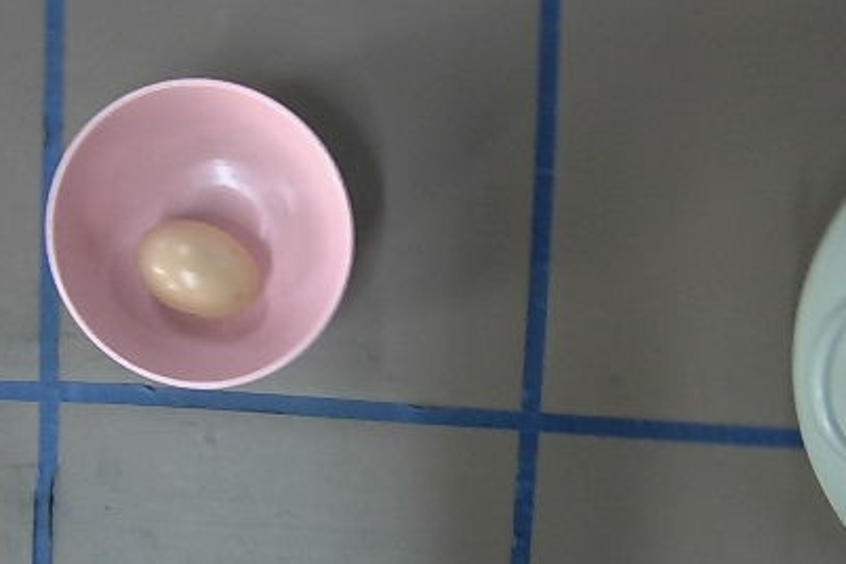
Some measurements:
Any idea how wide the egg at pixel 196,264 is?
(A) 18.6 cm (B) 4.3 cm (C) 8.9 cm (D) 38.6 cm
B
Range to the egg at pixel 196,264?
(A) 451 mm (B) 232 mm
A
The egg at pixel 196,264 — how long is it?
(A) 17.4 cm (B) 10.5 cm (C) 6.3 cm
C
